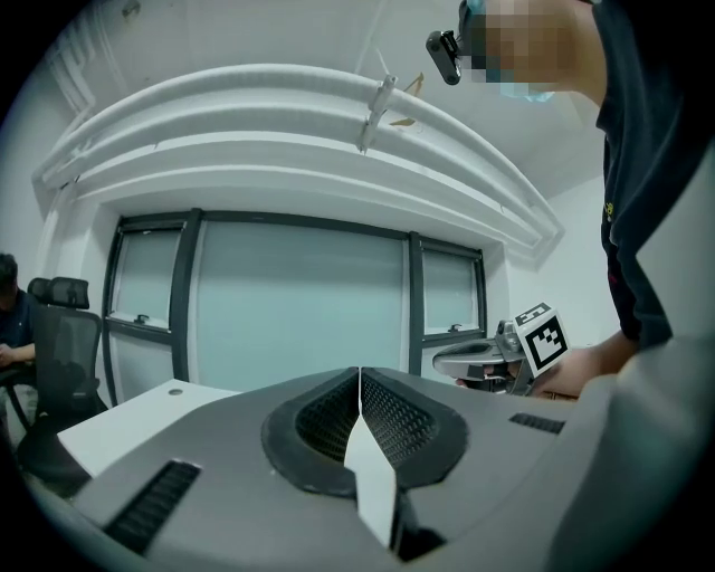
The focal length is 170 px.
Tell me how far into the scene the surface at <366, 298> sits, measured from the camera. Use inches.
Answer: 49.2 in
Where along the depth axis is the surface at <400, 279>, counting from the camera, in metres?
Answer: 1.357 m
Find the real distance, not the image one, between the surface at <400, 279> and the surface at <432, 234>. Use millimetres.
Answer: 502 mm
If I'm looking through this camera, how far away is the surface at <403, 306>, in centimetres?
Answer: 132.8 cm
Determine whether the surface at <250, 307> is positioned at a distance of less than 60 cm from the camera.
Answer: no
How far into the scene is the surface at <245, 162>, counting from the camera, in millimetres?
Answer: 775 mm
